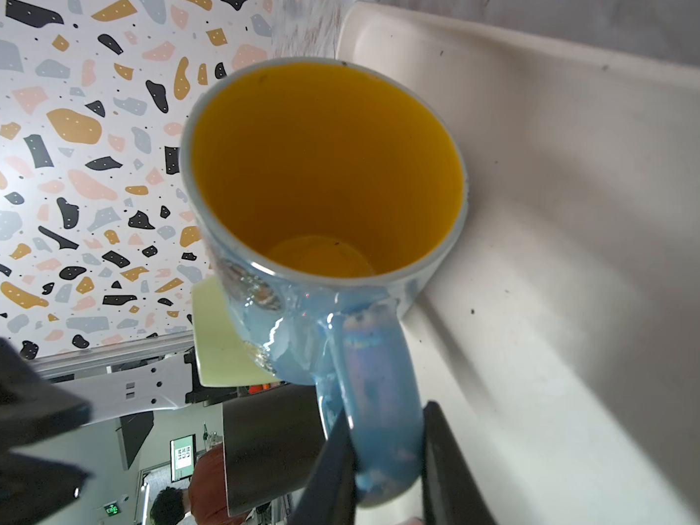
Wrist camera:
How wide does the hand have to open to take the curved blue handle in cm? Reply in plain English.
The curved blue handle has a width of 1.8 centimeters.
